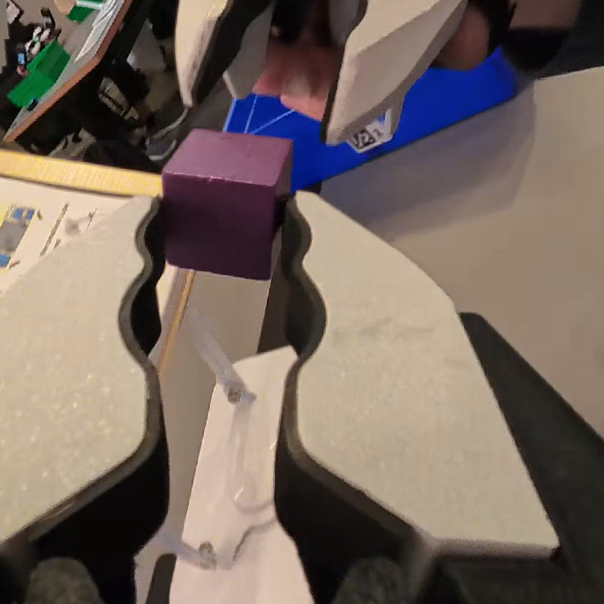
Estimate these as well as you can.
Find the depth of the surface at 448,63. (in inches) 7.6 in
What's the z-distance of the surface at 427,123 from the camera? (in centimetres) 57.0 cm
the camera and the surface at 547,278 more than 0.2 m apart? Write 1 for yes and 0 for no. 1
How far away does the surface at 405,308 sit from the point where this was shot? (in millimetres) 97 mm
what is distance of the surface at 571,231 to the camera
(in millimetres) 439 mm
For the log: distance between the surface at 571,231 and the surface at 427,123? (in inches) 7.5 in
